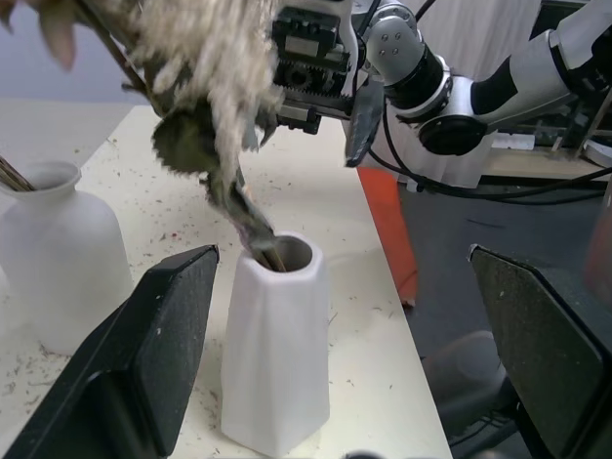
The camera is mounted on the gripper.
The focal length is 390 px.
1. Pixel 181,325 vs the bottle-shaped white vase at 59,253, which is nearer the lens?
pixel 181,325
